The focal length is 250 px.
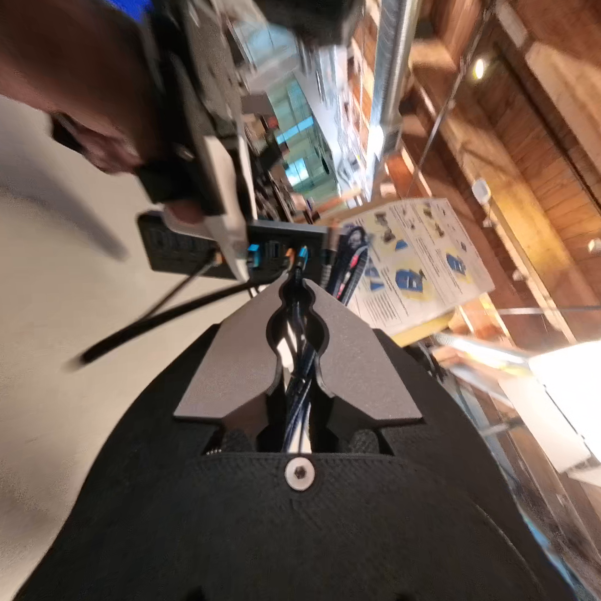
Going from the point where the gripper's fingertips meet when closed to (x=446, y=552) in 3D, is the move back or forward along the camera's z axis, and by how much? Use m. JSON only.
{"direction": "back", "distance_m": 0.112}

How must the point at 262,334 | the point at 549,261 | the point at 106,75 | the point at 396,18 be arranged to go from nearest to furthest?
the point at 262,334, the point at 106,75, the point at 396,18, the point at 549,261

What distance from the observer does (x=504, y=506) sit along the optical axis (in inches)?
1.98

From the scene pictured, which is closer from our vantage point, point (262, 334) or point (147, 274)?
point (262, 334)

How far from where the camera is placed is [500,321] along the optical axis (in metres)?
3.99

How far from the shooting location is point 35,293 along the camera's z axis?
0.15 meters

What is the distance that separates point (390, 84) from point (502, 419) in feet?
13.49

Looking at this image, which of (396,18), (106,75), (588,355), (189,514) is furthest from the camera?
(396,18)

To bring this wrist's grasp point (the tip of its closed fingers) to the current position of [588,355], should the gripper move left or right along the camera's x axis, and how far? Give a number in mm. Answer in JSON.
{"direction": "right", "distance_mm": 419}

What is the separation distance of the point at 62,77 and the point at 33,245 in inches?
3.82

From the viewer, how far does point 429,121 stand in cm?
408.8

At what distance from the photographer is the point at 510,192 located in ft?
9.63

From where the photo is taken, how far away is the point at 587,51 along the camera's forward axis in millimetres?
1781

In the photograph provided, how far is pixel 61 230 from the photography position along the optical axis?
0.18m

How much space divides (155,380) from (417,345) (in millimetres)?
1892

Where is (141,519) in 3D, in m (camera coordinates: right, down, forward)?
(-0.028, 0.038, 0.044)

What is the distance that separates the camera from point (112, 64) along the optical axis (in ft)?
0.40

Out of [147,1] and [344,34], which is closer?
[344,34]

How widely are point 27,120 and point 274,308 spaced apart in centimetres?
25.8

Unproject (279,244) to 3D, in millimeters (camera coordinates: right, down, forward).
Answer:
(-16, -43, 193)

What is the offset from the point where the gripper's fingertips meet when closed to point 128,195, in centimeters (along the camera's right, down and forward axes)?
(-18.1, -9.8, 11.4)

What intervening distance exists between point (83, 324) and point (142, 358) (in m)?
0.05

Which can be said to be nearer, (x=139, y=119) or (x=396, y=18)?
(x=139, y=119)

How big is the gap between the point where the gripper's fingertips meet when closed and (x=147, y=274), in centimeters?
17.1

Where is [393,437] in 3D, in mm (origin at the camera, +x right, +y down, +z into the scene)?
(23, 34, 62)

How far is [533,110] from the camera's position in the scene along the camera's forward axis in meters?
2.48
